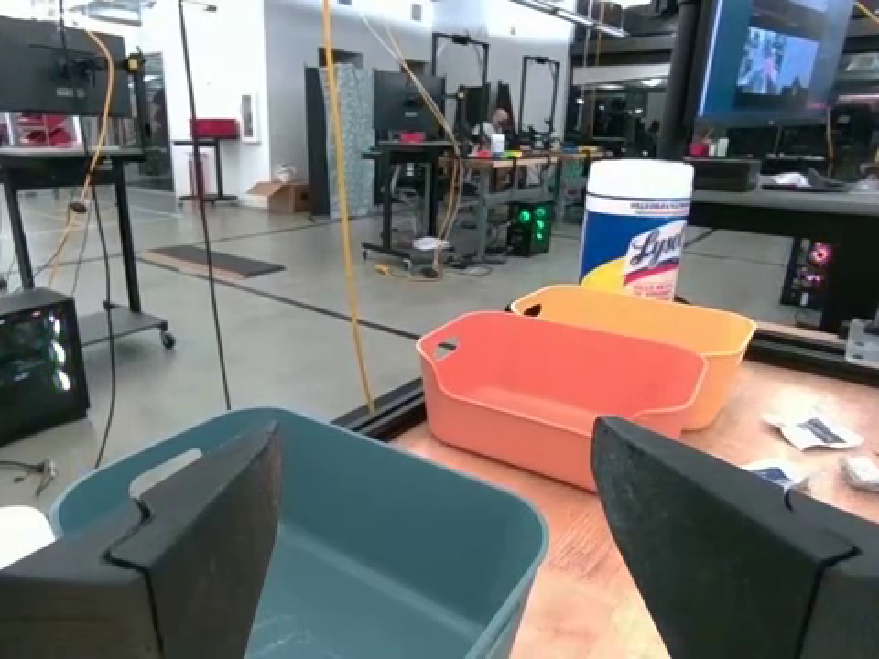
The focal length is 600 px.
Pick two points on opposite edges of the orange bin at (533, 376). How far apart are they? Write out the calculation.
Physical size: about 18.7 cm
Edge pixels: (423, 377), (682, 427)
Size in pixels = sqrt((682 - 423)^2 + (427 - 377)^2) = 264 px
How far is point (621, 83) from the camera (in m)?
4.700
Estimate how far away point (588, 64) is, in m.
4.792
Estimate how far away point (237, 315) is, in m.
2.988
